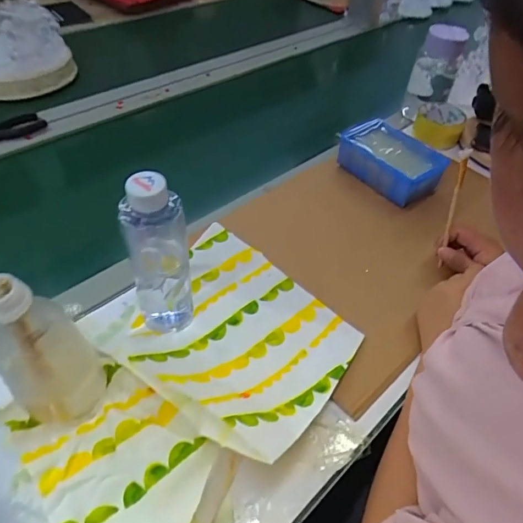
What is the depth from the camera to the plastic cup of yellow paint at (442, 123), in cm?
77.5
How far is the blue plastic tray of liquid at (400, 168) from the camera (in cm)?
66.1
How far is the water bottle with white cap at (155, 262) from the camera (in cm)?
41.3
